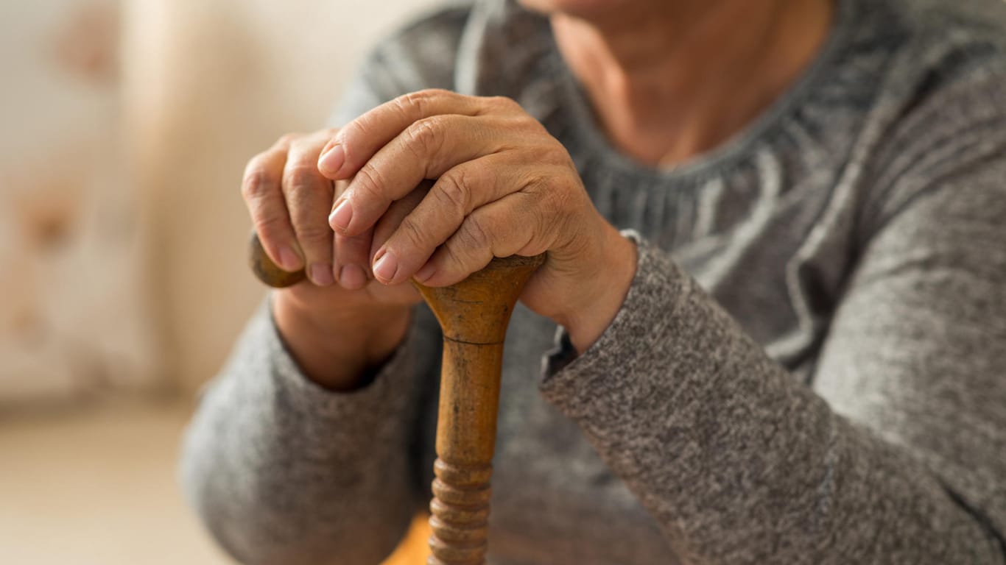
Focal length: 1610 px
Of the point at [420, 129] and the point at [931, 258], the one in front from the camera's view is the point at [420, 129].
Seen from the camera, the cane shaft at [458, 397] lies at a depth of 0.875 metres.
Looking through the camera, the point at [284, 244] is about 0.904 metres away.
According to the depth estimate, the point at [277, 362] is 1.069 metres from the camera.
